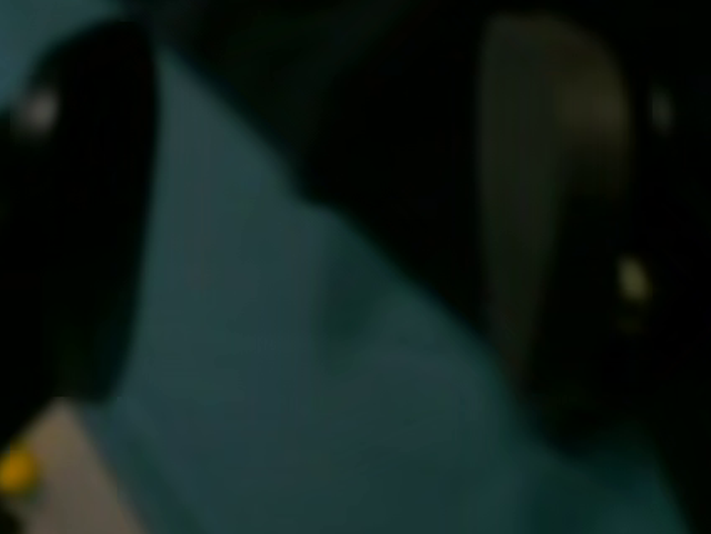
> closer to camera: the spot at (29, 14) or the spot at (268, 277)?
the spot at (268, 277)
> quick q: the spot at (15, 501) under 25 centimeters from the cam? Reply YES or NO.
NO
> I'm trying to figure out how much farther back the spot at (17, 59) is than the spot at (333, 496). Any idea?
5.2 centimeters
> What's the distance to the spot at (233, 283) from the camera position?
26.3 centimeters
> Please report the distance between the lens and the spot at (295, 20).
22.3 centimeters
